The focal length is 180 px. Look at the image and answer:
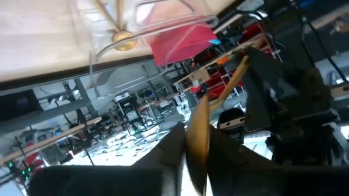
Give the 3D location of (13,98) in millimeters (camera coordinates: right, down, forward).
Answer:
(-1695, -11, 1826)

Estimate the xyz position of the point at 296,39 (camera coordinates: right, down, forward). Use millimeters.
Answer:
(298, -146, 428)

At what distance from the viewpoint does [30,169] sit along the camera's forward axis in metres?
2.28

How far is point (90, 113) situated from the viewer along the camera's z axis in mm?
2633

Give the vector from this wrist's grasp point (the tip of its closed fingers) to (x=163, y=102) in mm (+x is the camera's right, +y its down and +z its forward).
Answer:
(-287, 58, 3968)

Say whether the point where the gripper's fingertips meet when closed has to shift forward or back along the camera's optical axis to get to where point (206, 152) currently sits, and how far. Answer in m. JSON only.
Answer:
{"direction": "back", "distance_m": 0.033}

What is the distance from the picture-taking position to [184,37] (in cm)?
45.1

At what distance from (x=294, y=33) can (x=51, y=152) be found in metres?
3.48

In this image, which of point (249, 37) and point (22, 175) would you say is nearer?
point (22, 175)

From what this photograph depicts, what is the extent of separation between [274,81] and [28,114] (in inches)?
94.01

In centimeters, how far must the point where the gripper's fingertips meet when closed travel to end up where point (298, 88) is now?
11.3

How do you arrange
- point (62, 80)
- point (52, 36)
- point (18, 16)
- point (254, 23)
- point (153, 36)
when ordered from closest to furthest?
1. point (18, 16)
2. point (52, 36)
3. point (62, 80)
4. point (153, 36)
5. point (254, 23)

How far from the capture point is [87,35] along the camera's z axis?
32.1 cm

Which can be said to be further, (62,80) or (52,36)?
(62,80)

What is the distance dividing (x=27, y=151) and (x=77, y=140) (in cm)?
92.5

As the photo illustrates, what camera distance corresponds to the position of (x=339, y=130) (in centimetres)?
16.2

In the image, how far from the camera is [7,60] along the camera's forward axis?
28.2cm

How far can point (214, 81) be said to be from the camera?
4.87 metres

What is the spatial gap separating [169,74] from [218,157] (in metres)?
4.05

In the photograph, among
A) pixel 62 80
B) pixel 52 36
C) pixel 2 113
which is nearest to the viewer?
pixel 52 36

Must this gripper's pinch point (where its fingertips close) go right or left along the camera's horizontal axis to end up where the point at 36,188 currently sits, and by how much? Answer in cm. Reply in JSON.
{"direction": "left", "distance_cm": 3.9}

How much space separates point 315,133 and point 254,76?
76mm

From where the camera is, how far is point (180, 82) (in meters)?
3.75

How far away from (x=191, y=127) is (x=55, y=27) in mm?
285

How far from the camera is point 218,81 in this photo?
4838 mm

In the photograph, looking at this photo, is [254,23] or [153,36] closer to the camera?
[153,36]

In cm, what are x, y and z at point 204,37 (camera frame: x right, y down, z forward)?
(8.3, -17.5, 50.2)
